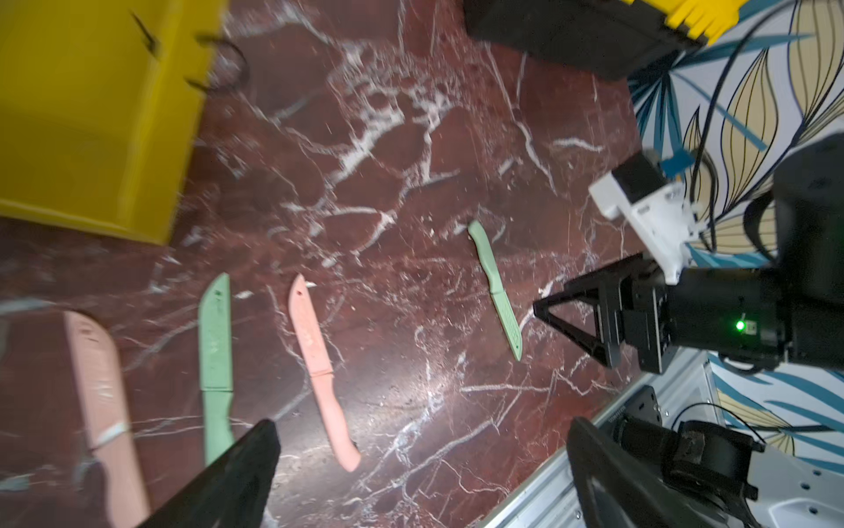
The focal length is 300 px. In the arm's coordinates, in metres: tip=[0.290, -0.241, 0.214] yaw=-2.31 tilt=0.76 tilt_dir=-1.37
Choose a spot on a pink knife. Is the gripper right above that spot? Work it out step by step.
Pink knife: at (306, 325)
Spot straight below the gripper: (315, 347)
Offset right in the picture ≈ -0.008 m
Offset up in the picture ≈ 0.018 m
Picture right, in the arm's axes = (cos(yaw), sin(yaw)) = (cos(-2.31), sin(-2.31)) = (-0.674, -0.739)
Picture up, in the arm's axes = (-sin(yaw), cos(yaw)) = (0.739, -0.674)
Move = offset right × picture right + offset up × picture up = -0.008 × (-0.674, -0.739) + 0.018 × (0.739, -0.674) = (0.019, -0.006) m
New position = tip + move = (0.290, -0.241) + (0.019, -0.006) = (0.309, -0.247) m
Distance to move = √(0.019² + (-0.006)²) = 0.01992 m
Lined up (within 0.02 m)? 0.01992 < 0.02, so yes
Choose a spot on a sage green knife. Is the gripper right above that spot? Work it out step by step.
Sage green knife: at (476, 229)
Spot straight below the gripper: (315, 347)
Offset right in the picture ≈ 0.177 m
Offset up in the picture ≈ 0.115 m
Picture right, in the arm's axes = (cos(yaw), sin(yaw)) = (cos(-2.31), sin(-2.31)) = (-0.674, -0.739)
Picture up, in the arm's axes = (-sin(yaw), cos(yaw)) = (0.739, -0.674)
Move = offset right × picture right + offset up × picture up = 0.177 × (-0.674, -0.739) + 0.115 × (0.739, -0.674) = (-0.034, -0.208) m
New position = tip + move = (0.290, -0.241) + (-0.034, -0.208) = (0.256, -0.449) m
Distance to move = √((-0.034)² + (-0.208)²) = 0.211 m
Lined up (within 0.02 m)? 0.211 ≥ 0.02, so no
